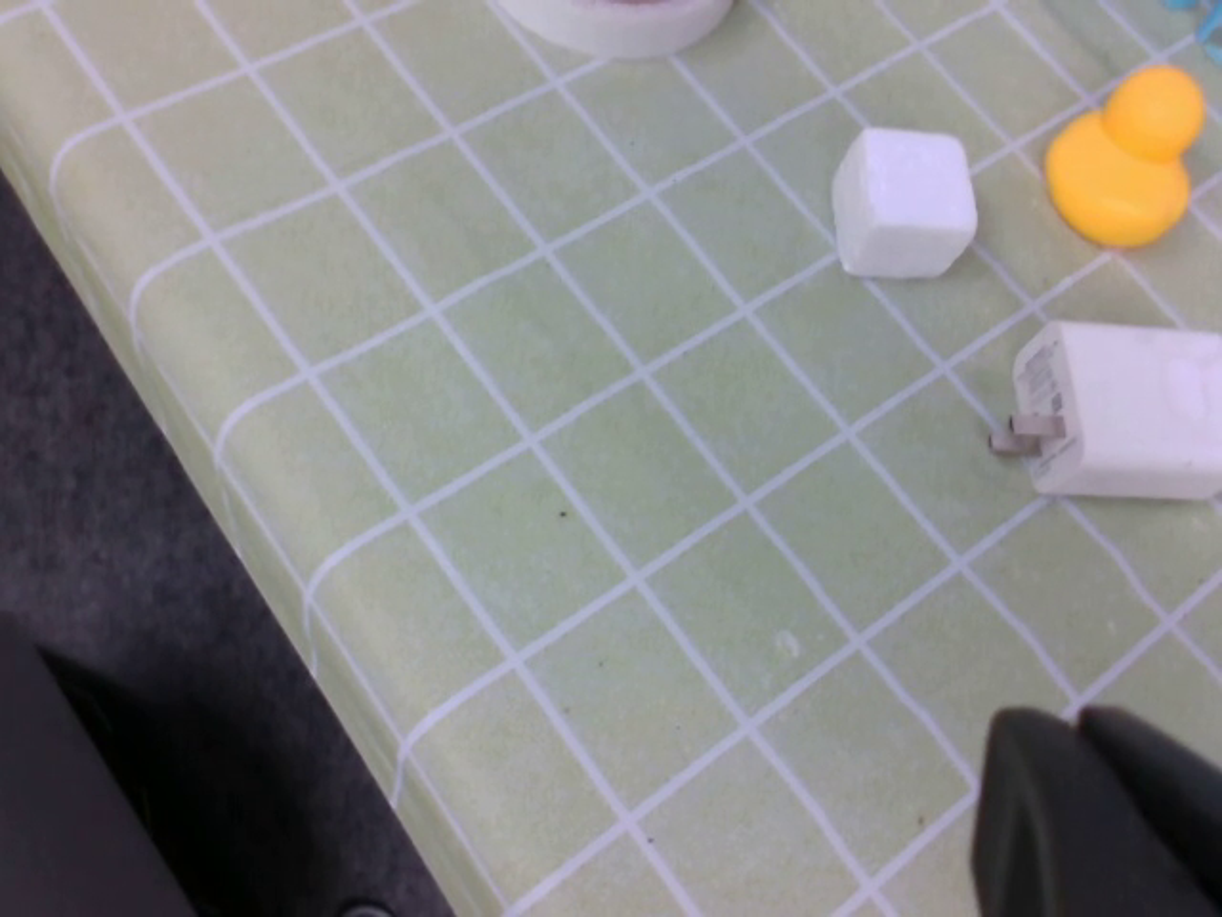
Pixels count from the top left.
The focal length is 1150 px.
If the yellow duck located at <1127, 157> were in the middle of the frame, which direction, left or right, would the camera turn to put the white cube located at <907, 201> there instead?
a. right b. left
b
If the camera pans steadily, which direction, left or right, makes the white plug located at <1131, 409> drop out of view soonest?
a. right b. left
b
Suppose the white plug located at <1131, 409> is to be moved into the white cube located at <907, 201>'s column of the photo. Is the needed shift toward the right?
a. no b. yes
a
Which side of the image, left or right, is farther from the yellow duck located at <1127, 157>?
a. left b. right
a
